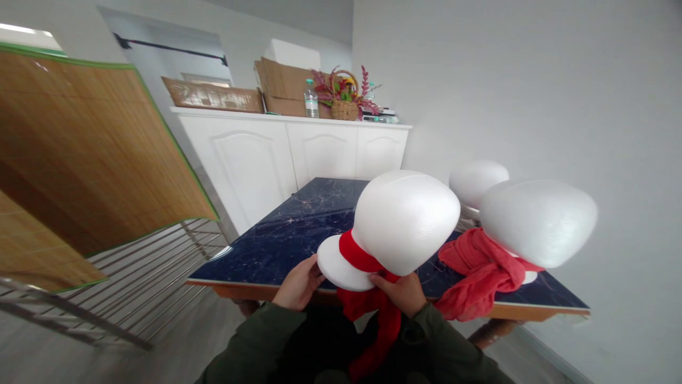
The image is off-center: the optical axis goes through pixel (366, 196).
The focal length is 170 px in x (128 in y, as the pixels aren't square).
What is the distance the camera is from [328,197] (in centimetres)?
76.5

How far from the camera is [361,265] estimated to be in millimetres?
306

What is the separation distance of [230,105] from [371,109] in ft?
2.350

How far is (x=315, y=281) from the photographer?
1.111ft

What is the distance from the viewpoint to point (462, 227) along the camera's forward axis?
0.560 metres

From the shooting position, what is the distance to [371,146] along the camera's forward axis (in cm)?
111.0

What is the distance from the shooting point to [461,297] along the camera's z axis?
334 mm

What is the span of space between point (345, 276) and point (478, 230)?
1.171ft

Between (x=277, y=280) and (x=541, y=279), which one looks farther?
(x=541, y=279)

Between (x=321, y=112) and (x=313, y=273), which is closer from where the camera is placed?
(x=313, y=273)

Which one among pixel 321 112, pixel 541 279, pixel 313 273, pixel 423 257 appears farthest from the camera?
pixel 321 112

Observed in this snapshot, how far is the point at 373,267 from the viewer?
31.1cm

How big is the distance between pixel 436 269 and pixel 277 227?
0.474 meters

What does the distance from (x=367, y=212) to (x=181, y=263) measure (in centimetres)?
161.8

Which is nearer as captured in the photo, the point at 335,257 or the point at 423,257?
the point at 423,257

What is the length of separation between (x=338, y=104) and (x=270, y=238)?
0.896 metres

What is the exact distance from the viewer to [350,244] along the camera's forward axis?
0.324 meters

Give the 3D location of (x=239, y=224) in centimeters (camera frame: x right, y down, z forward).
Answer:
(-81.8, 23.6, 107.9)

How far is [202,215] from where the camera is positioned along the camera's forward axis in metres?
0.919

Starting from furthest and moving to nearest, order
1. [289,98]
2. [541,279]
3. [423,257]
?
[289,98] → [541,279] → [423,257]

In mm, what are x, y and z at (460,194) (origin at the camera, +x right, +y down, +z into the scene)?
(328, -12, 585)

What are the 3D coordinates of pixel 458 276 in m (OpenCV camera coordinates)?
(0.213, 0.242, 0.389)

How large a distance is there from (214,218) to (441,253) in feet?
3.843
